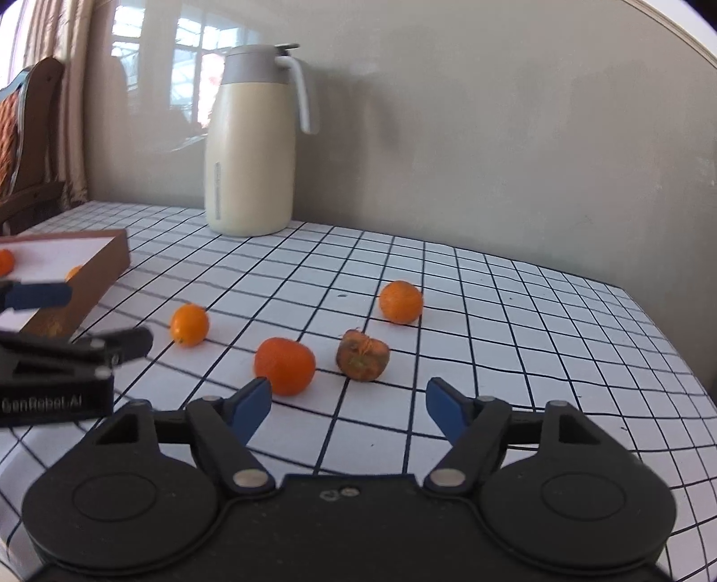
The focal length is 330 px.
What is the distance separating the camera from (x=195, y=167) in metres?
0.564

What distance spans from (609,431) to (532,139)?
0.431m

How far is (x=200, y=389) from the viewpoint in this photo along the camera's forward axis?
8.22 inches

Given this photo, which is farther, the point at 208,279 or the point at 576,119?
the point at 576,119

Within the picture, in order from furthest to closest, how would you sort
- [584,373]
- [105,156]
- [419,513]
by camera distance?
[105,156]
[584,373]
[419,513]

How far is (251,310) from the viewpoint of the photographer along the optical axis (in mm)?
299

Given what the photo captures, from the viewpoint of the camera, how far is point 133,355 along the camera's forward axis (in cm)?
14.9

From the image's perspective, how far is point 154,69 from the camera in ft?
1.558

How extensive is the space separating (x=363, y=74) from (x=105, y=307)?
477mm

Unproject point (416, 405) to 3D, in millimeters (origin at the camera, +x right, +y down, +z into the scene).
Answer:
(46, 68, 219)

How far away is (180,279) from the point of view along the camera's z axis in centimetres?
33.4

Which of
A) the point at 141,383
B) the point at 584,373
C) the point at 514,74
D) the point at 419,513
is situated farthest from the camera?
the point at 514,74

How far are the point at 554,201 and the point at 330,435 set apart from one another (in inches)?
19.63

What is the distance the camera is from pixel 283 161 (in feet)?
1.399

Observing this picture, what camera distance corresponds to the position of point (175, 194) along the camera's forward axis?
1.967ft

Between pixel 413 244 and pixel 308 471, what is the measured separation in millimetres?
387

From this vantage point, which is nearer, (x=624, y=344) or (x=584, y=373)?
(x=584, y=373)

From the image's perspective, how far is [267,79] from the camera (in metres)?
0.357

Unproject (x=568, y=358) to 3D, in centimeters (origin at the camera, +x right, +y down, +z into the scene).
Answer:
(21.4, 5.2, 27.6)

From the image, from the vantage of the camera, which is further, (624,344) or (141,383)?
(624,344)

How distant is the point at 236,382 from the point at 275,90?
14.49 inches

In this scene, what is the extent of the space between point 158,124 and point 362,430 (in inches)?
27.14

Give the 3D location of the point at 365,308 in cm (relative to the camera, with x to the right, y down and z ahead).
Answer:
(1.5, 0.3, 32.1)
